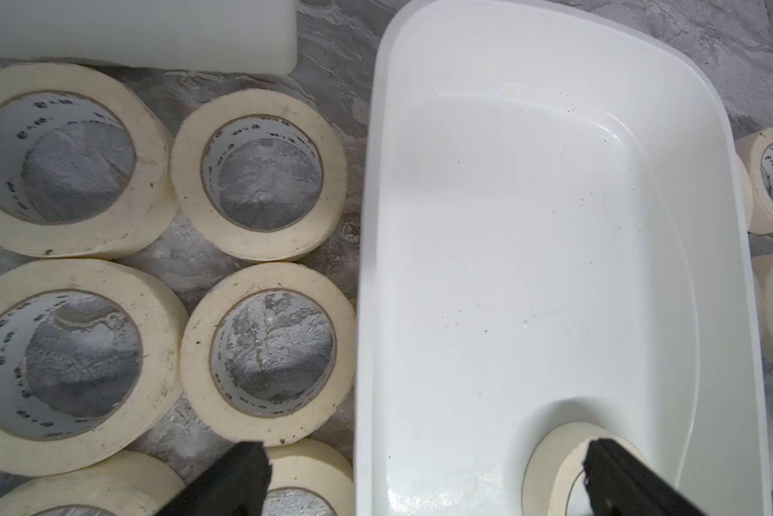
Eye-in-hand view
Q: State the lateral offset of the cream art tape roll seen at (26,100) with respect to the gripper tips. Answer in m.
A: Left 0.247 metres.
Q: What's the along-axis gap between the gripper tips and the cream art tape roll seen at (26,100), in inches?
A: 6.8 inches.
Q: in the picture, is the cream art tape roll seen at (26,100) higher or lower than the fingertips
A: Higher.
